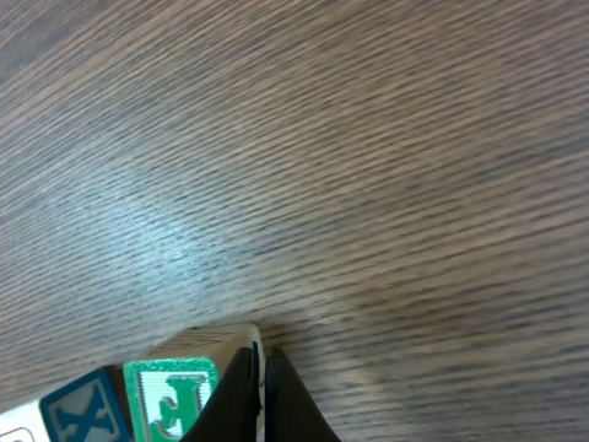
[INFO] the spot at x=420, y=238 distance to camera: 4.4 inches
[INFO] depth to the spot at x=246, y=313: 5.0 inches
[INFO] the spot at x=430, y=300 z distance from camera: 4.4 inches
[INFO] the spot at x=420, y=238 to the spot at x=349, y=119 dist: 1.5 inches
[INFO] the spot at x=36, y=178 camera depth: 5.9 inches
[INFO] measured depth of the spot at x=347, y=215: 4.6 inches
